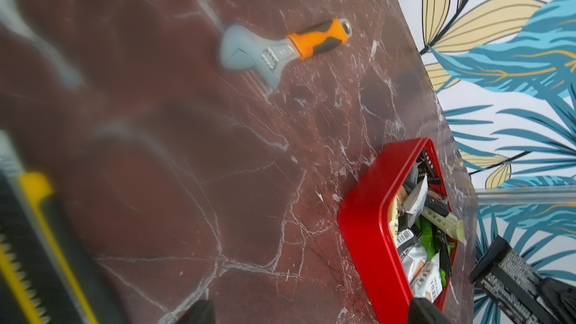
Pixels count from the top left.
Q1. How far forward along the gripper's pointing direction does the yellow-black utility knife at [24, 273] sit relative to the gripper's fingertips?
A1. 0.6 inches.

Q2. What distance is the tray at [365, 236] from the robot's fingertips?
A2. 7.2 inches.

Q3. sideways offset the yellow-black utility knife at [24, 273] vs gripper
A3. Left 4.8 inches.

